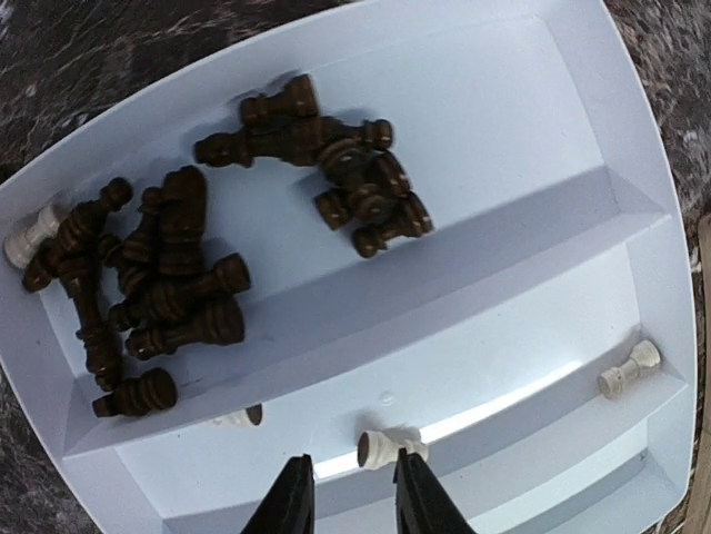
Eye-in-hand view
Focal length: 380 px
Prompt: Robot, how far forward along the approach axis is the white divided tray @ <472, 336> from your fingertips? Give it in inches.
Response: 2.3

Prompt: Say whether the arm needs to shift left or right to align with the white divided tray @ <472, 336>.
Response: right

